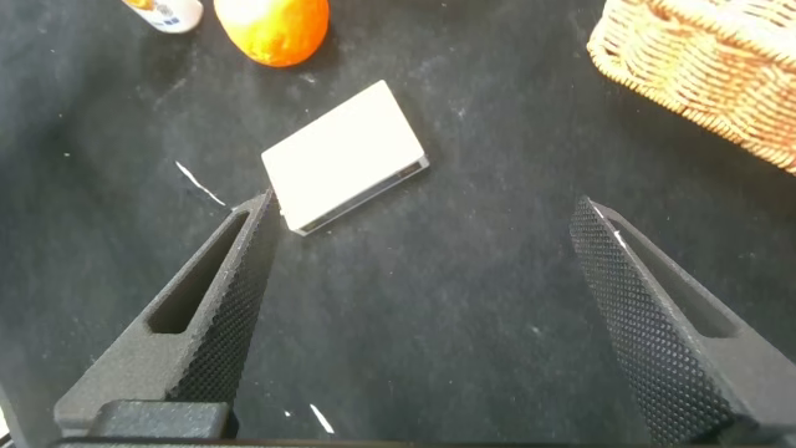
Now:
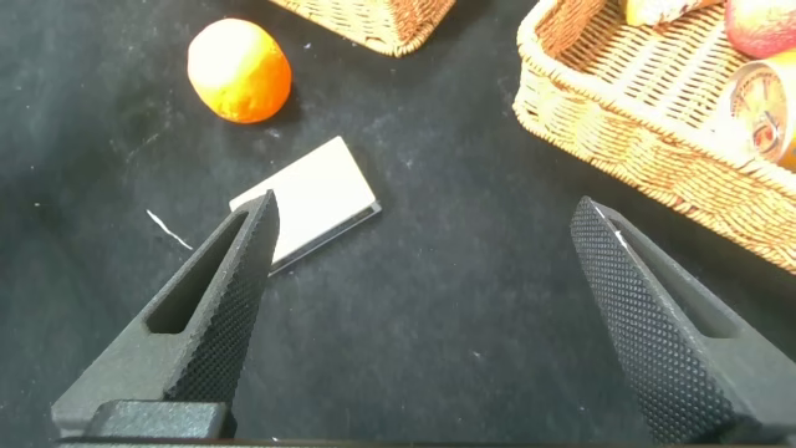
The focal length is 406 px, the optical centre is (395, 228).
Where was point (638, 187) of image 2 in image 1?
[743, 143]
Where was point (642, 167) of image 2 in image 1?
[755, 118]
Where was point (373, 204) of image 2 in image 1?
[421, 159]
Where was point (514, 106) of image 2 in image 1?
[589, 45]
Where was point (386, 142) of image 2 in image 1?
[435, 88]
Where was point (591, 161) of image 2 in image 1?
[683, 111]
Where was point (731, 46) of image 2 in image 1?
out of view
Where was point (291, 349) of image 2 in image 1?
[330, 314]
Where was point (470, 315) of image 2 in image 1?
[529, 286]
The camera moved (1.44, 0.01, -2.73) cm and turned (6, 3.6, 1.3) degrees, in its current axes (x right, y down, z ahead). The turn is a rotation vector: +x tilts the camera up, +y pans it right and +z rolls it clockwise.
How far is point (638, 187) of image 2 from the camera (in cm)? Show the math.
Match in image 1: (743, 143)
Lens distortion: small
Corrected for the turn = (743, 143) rotated by (-6, -3.6, -1.3) degrees = (694, 183)
Disparity in x = 694 − 638 = 56 px
Pixels from centre = 694 − 395 = 299 px
Depth = (focal length × move right − pixels from centre × move ahead) ÷ disparity = (406 × 1.44 − 299 × (-2.73)) ÷ 56 = (584.64 − (-816.27)) ÷ 56 = 1400.91 ÷ 56 = 25.0 cm
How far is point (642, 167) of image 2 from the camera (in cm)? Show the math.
Match in image 1: (755, 118)
Lens distortion: small
Corrected for the turn = (755, 118) rotated by (-6, -3.6, -1.3) degrees = (703, 160)
Disparity in x = 703 − 642 = 61 px
Pixels from centre = 703 − 395 = 308 px
Depth = (focal length × move right − pixels from centre × move ahead) ÷ disparity = (406 × 1.44 − 308 × (-2.73)) ÷ 61 = (584.64 − (-840.84)) ÷ 61 = 1425.48 ÷ 61 = 23.4 cm
